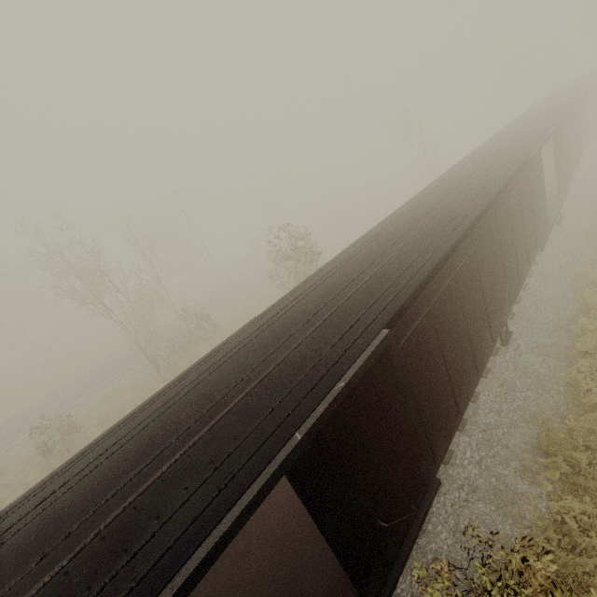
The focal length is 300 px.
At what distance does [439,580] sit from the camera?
125 inches

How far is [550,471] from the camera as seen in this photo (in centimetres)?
648

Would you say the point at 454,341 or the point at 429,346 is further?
the point at 454,341

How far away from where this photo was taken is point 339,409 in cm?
397

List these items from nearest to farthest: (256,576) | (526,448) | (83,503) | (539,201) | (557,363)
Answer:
(83,503) → (256,576) → (526,448) → (557,363) → (539,201)

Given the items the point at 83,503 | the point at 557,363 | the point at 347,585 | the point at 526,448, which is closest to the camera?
the point at 83,503

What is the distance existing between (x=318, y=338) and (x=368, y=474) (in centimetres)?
213

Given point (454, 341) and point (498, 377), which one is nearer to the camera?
point (454, 341)

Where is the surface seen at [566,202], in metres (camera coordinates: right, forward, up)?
(15.46, 17.20, 5.51)

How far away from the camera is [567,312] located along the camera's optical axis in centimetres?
1016

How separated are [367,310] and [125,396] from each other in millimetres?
18536

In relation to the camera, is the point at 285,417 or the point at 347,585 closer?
the point at 285,417

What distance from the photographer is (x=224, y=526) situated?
2.78 meters

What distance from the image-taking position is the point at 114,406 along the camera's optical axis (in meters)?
18.0

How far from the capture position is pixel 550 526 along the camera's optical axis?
587 centimetres

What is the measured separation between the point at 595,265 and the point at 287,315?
12.7 meters

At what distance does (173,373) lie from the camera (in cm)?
1920

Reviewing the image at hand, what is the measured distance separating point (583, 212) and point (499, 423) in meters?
15.0

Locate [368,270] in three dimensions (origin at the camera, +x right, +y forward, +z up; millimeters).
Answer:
(1488, 6309, 582)

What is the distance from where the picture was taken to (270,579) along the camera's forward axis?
5.41 metres
